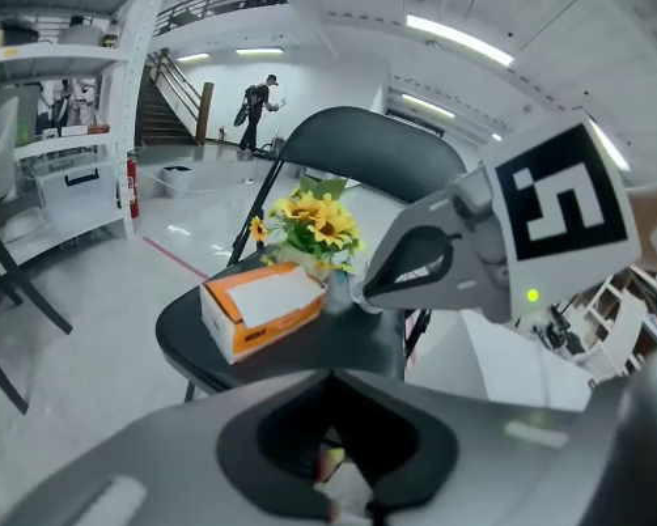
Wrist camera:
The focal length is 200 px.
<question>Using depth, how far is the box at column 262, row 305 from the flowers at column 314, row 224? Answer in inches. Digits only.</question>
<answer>6.2</answer>
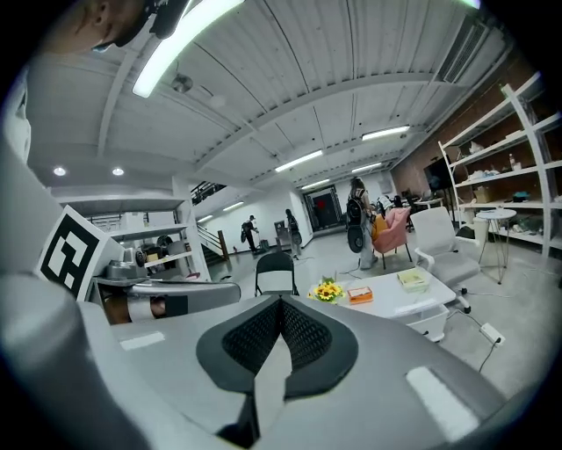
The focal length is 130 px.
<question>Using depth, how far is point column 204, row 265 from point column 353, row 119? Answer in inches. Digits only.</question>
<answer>165.8</answer>
